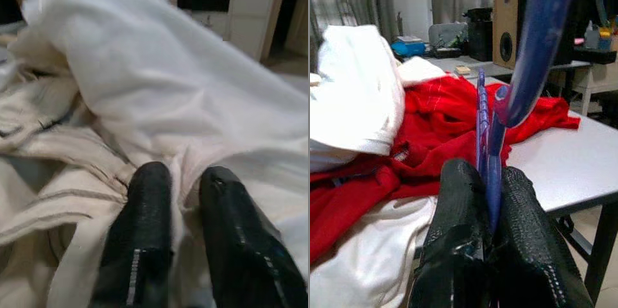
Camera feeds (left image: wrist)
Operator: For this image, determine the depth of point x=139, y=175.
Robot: Approximately 8.2 cm.
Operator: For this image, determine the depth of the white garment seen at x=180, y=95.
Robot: Approximately 15.2 cm.
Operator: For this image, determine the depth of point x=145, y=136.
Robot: Approximately 14.8 cm.
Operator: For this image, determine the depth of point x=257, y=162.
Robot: Approximately 11.2 cm.
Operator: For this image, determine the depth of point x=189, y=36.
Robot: Approximately 16.4 cm.
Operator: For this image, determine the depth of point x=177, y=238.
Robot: Approximately 8.5 cm.
